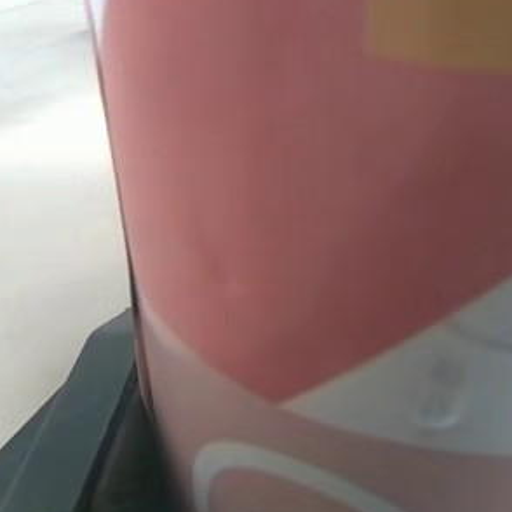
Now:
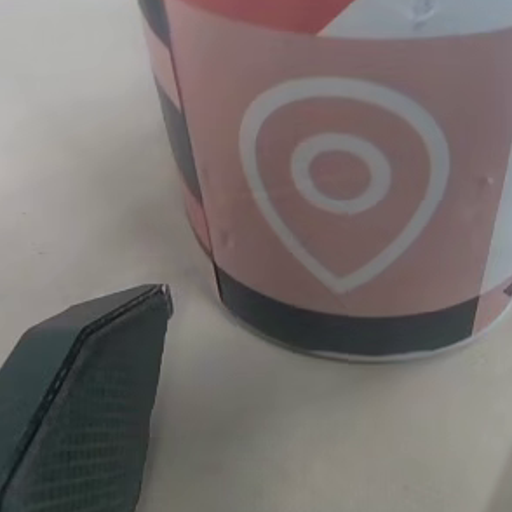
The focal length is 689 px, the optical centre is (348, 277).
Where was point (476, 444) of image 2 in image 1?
out of view
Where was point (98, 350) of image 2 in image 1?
on the gripper
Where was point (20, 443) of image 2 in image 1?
on the gripper
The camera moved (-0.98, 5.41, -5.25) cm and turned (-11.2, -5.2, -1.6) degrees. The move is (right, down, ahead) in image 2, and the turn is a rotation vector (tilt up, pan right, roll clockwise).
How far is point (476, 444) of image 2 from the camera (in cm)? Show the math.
Match in image 1: out of view, so can't triangulate
Depth by eye ≈ 10.0 cm
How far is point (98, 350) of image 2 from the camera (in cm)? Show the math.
Match in image 1: it moves with the camera, so can't triangulate
Depth by eye ≈ 7.5 cm
